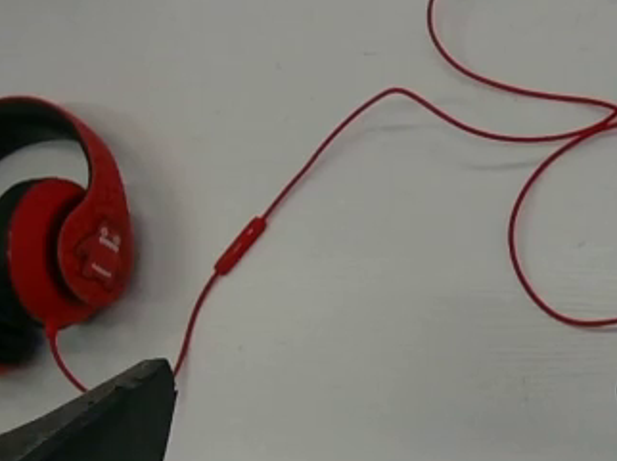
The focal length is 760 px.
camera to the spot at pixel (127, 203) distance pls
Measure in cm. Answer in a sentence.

Its depth is about 51.0cm.

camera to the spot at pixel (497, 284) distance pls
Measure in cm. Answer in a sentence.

Its depth is about 40.4cm.

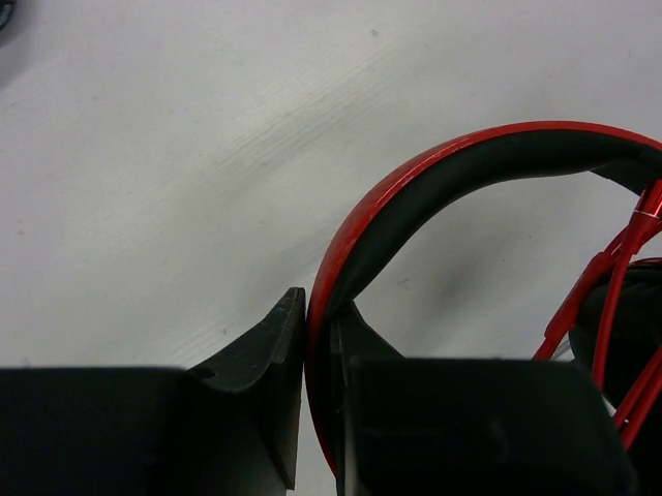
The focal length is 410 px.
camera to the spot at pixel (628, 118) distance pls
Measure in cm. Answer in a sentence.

Its depth is about 29.5cm.

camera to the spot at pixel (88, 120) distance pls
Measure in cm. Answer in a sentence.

Its depth is about 24.0cm.

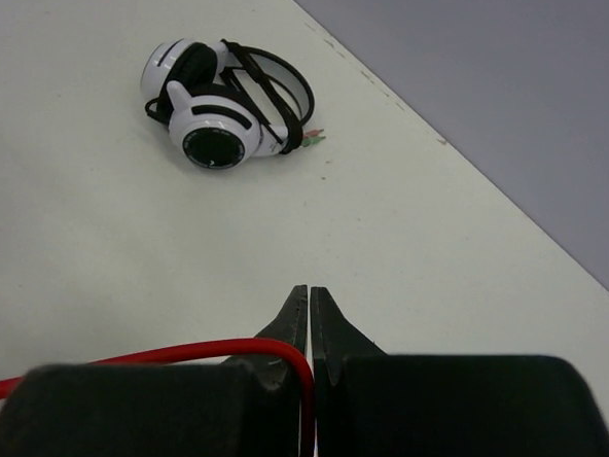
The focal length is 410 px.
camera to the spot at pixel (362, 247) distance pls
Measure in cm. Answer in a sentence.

Its depth is about 50.8cm.

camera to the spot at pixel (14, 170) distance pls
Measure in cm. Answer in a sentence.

Its depth is about 42.2cm.

